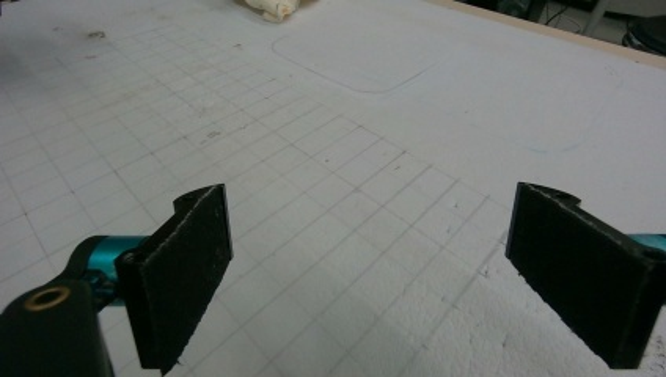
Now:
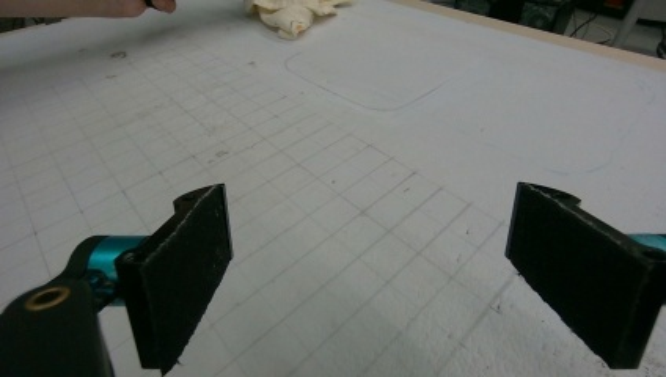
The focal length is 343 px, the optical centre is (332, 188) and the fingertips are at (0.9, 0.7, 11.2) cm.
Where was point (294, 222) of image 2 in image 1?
[291, 198]
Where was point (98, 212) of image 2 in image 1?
[90, 192]
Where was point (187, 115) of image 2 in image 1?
[175, 96]
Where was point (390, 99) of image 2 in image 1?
[378, 82]
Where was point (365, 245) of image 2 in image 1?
[360, 219]
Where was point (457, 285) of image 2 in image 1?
[449, 253]
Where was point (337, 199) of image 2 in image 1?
[331, 177]
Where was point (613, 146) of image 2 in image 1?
[586, 127]
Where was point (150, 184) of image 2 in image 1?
[142, 164]
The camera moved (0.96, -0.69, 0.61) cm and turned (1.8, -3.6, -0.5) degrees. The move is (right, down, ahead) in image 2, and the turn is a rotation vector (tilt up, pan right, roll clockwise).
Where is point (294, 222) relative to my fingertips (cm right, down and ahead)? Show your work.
In image 1: (291, 198)
Lens distortion: small
Without the rotation = (291, 198) rotated by (-1.8, 3.6, 0.5) degrees = (313, 208)
Shift in x = 313 - 294 = 19 px
Pixels from centre = 313 - 332 = -19 px
Depth = (focal length * move right - pixels from centre * move ahead) / shift = (343 * 0.96 - (-19) * 0.61) / 19 = (329.28 - (-11.59)) / 19 = 340.87 / 19 = 17.9 cm
Right of the camera = (x - centre x) * depth / focal length = (294 - 332) * 17.9 / 343 = -2.0 cm
Down from the camera = (y - centre y) * depth / focal length = (222 - 188) * 17.9 / 343 = 1.8 cm
From the fingertips = (right, down, depth) - fingertips = (-2.0, 1.8, 17.9) - (0.9, 0.7, 11.2) = (-2.9, 1.1, 6.7) cm
Between the fingers? no
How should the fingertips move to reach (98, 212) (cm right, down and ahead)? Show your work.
In image 1: (90, 192)
Lens distortion: small
Without the rotation = (90, 192) rotated by (-1.8, 3.6, 0.5) degrees = (121, 200)
Shift in x = 121 - 98 = 23 px
Pixels from centre = 121 - 332 = -211 px
Depth = (focal length * move right - pixels from centre * move ahead) / shift = (343 * 0.96 - (-211) * 0.61) / 23 = (329.28 - (-128.71)) / 23 = 457.99 / 23 = 19.9 cm
Right of the camera: about -13.8 cm
Down from the camera: about 1.5 cm
From the fingertips = (right, down, depth) - fingertips = (-13.8, 1.5, 19.9) - (0.9, 0.7, 11.2) = (-14.7, 0.8, 8.7) cm
Between the fingers? no
